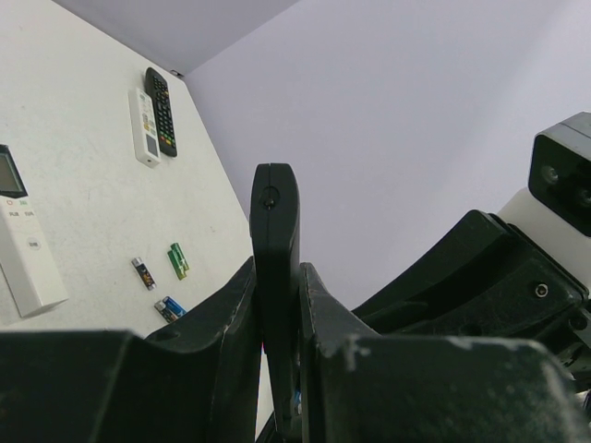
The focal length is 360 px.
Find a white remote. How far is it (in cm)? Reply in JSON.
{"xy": [140, 101], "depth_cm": 59.0}
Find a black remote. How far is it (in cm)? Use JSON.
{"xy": [157, 87], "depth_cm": 66.4}
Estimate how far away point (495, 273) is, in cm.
18.0
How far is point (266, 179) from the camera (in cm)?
10.5
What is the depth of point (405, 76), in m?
0.779
